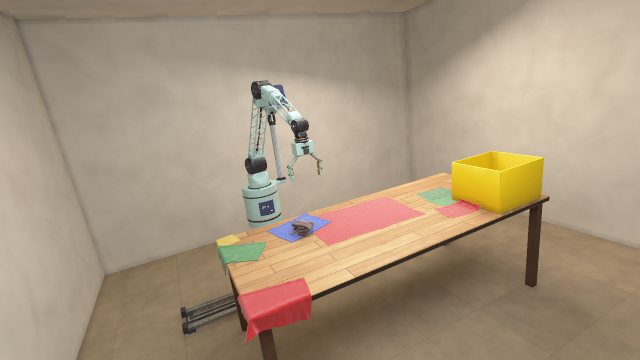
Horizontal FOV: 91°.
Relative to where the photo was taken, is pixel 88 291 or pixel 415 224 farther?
pixel 88 291

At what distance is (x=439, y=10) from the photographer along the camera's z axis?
409.8 centimetres

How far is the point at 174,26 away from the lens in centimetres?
340.9

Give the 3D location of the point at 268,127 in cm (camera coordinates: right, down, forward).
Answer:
(-66.6, -67.9, 408.2)

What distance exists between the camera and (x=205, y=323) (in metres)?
2.545

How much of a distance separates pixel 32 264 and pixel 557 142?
179.66 inches

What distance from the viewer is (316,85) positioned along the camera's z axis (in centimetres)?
426.4

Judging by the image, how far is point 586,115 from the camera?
2941mm

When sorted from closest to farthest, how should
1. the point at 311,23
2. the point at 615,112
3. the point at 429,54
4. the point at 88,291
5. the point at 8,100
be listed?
1. the point at 8,100
2. the point at 615,112
3. the point at 88,291
4. the point at 311,23
5. the point at 429,54

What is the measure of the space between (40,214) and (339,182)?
3.360 m

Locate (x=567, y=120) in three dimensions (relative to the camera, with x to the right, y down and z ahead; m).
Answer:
(2.420, -0.582, 3.088)

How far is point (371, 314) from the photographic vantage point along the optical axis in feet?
7.998

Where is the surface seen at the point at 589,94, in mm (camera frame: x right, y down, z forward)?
(2461, -781, 2884)

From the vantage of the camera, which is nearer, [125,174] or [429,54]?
[125,174]

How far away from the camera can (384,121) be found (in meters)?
4.873

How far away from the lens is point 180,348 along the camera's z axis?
2.342 m

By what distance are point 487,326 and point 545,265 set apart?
1.026 meters

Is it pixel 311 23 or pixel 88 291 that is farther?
pixel 311 23

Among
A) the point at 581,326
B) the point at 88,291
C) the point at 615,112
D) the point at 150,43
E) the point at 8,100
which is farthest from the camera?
the point at 150,43

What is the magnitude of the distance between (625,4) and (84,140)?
503.3cm

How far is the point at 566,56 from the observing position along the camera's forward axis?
9.759 feet

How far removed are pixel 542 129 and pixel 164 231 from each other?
436.4cm

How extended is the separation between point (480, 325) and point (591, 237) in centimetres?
183.2
